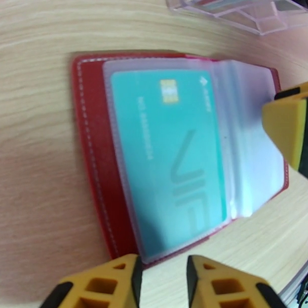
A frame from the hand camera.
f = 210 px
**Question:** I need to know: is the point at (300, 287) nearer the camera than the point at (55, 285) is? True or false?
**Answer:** False

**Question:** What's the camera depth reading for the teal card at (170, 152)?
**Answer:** 0.097 m

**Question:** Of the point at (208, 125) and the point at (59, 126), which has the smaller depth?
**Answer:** The point at (59, 126)

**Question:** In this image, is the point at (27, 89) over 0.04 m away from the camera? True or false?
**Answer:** True

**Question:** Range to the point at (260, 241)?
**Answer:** 0.153 m

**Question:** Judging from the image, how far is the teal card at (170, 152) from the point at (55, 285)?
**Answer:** 0.089 m

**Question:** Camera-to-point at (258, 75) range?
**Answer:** 0.123 m

